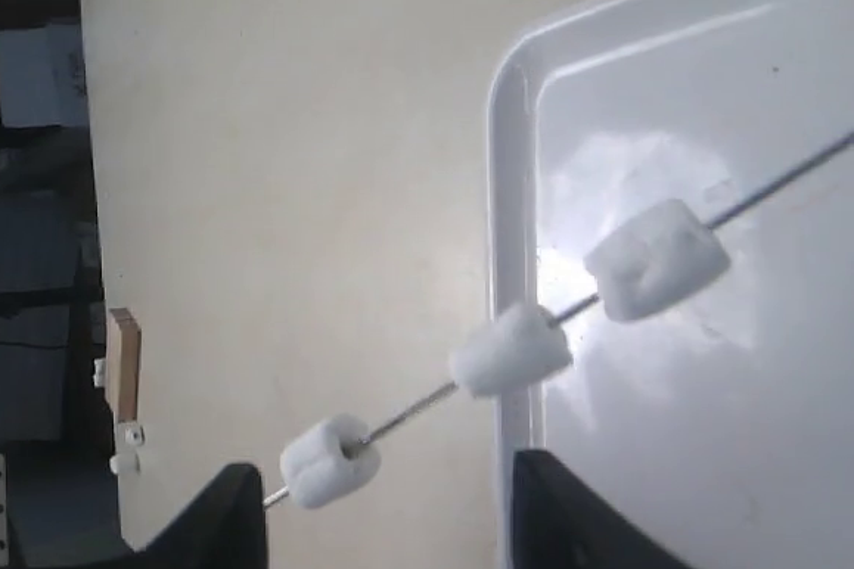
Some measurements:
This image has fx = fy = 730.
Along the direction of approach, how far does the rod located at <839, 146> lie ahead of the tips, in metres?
about 0.086 metres
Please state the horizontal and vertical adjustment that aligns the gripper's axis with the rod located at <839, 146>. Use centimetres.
11.5 centimetres right / 4.9 centimetres up
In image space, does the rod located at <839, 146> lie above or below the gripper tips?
above
